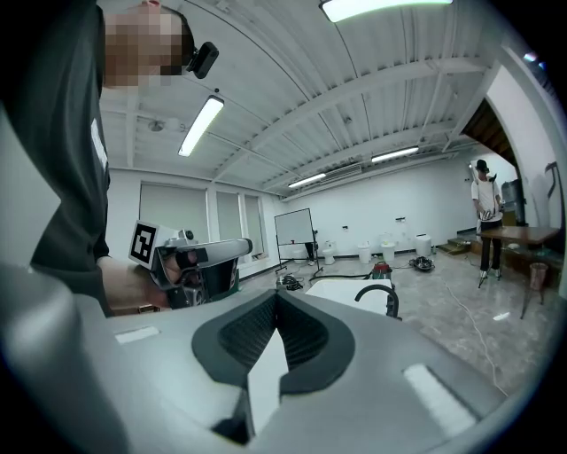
Q: Let me know the depth of the black tap at (x=395, y=302). Use m. Reply in plain English.
A: Its depth is about 0.44 m.
Q: How far from the black tap at (x=395, y=302) is point (x=317, y=284)? Use m. Reply in plain English.
A: I'd say 1.01 m.
Q: Is the distance from the camera to point (x=317, y=284) smaller than the distance from the camera to point (x=177, y=209)? True or false?
A: True.
Q: How much farther than point (x=291, y=134) is point (x=332, y=168) from the camera? Use m. Reply in plain English.
A: Roughly 1.58 m farther from the camera.
Q: I want to know how far point (x=393, y=266) is from the camera. Use m. Reply in plain English.
A: The depth is 2.56 m.
Q: What's the range from the camera to point (x=352, y=235)? Use m. Reply in plain English.
A: It's 4.21 m away.
Q: How far is point (x=341, y=254) located from point (x=393, y=266)? Use m. Reply in plain English.
A: ~1.94 m
